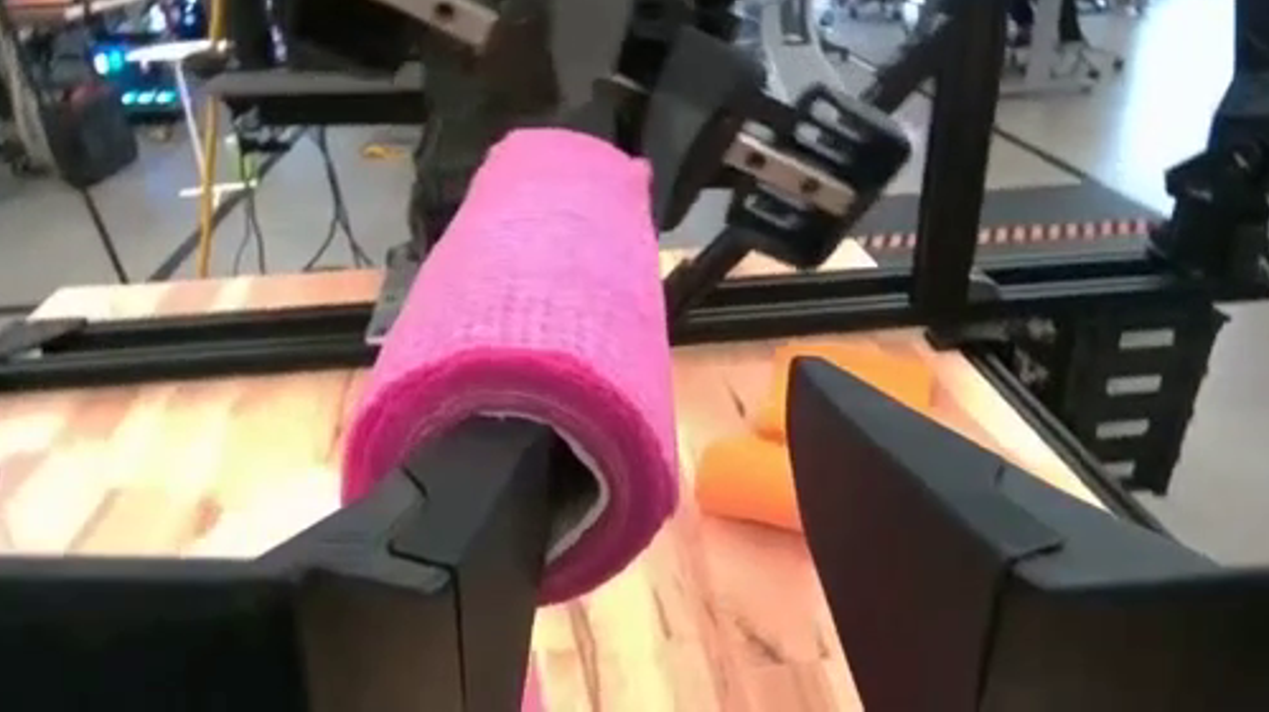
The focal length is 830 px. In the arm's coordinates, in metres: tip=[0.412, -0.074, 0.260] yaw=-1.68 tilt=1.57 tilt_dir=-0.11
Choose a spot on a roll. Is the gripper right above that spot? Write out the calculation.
Roll: at (535, 336)
Spot straight below the gripper: below the picture
Error right in the picture ≈ -0.017 m
Error up in the picture ≈ -0.011 m (as if seen from straight overhead; perspective puts the point's pixel above the landing spot)
Picture right, in the arm's axes = (cos(yaw), sin(yaw)) = (cos(-1.68), sin(-1.68)) = (-0.109, -0.994)
Picture up, in the arm's axes = (-sin(yaw), cos(yaw)) = (0.994, -0.109)
Move = error right × picture right + error up × picture up = -0.017 × (-0.109, -0.994) + (-0.011) × (0.994, -0.109) = (-0.009, 0.018) m
Target = tip + move = (0.412, -0.074) + (-0.009, 0.018) = (0.403, -0.056) m
Distance to move = √((-0.009)² + 0.018²) = 0.02012 m
Lined up (within 0.02 m)? 0.02012 ≥ 0.02, so no
